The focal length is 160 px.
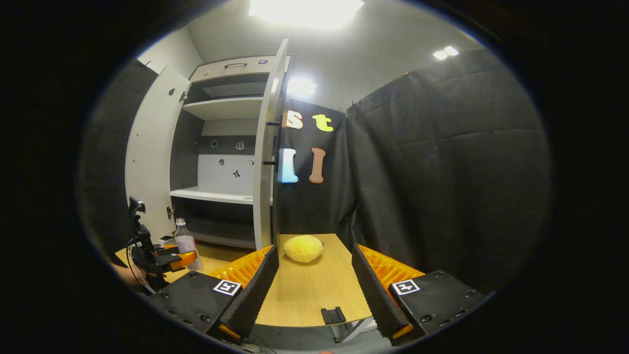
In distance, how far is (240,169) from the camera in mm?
801

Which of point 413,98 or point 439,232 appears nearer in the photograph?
point 439,232

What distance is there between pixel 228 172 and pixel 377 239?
3.518 feet

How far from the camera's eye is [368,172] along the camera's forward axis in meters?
1.165

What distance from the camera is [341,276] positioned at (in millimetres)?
595

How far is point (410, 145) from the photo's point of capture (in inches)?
31.36

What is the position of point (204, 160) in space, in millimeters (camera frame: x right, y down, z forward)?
(-639, -131, 730)

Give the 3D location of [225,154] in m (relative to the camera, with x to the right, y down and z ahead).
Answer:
(-0.506, -0.166, 0.768)

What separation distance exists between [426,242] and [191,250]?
1.030 m

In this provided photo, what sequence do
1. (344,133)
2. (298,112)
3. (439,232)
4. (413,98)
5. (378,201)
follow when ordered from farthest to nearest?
(344,133), (298,112), (378,201), (413,98), (439,232)

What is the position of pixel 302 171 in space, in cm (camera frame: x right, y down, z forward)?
(-9.5, -8.0, 118.5)

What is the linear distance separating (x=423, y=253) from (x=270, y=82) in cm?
109.4

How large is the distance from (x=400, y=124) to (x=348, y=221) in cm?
96.9

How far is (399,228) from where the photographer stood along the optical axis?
853mm

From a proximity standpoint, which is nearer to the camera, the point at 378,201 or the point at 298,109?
the point at 378,201

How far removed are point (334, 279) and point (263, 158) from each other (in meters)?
0.642

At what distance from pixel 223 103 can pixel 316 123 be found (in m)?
0.929

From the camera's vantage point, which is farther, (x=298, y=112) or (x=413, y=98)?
(x=298, y=112)

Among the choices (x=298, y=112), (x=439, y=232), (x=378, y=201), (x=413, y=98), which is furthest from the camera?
(x=298, y=112)

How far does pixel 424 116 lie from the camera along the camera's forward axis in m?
0.665

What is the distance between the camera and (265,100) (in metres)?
0.294

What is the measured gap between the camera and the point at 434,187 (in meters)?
0.647

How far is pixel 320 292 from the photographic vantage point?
18.67 inches
